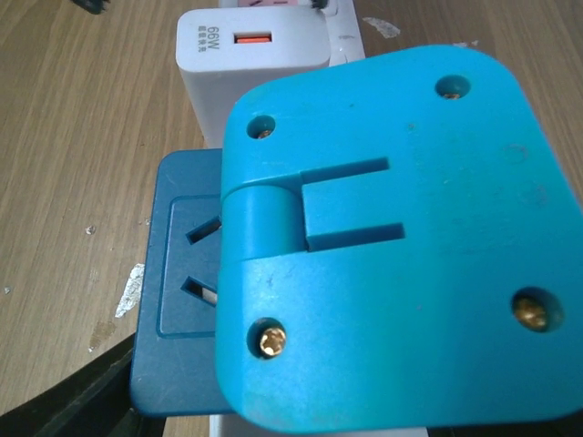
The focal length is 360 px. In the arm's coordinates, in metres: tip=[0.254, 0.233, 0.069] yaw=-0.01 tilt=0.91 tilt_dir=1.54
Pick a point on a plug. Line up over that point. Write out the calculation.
Plug: pixel (231, 49)
Spot straight below the gripper: (294, 342)
Gap right in the image ≈ -0.021 m
Gap up in the image ≈ 0.087 m
Image right, in the arm's axes = (cos(yaw), sin(yaw)) = (cos(-0.01), sin(-0.01)) = (1.000, -0.010)
Image up, in the arm's axes = (-sin(yaw), cos(yaw)) = (0.010, 1.000)
Move = gap right × image right + gap up × image up = -0.021 × (1.000, -0.010) + 0.087 × (0.010, 1.000) = (-0.020, 0.087) m
New position = tip + move = (0.254, 0.233) + (-0.020, 0.087) = (0.234, 0.320) m
Distance to move = √((-0.020)² + 0.087²) = 0.089 m
Lined up before the move (within 0.02 m)? 0.089 ≥ 0.02, so no
